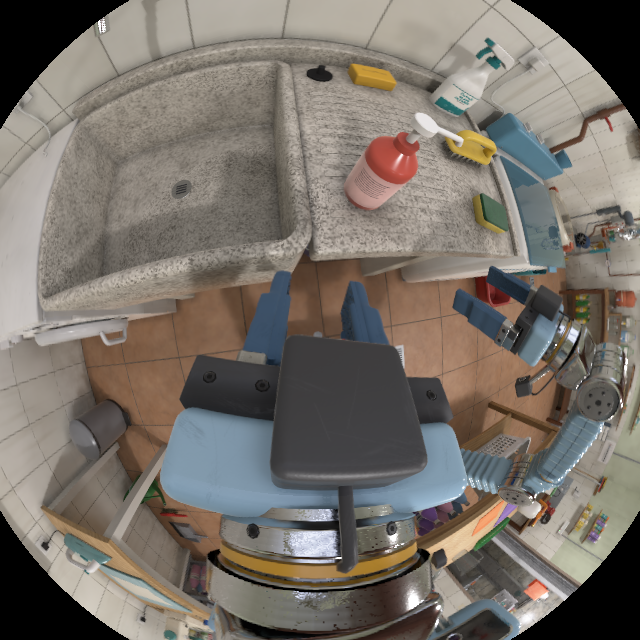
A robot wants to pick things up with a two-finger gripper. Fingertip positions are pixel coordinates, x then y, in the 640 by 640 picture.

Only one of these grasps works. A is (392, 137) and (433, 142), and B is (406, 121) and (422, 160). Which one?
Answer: B

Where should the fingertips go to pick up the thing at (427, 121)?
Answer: [[405, 122], [427, 157]]

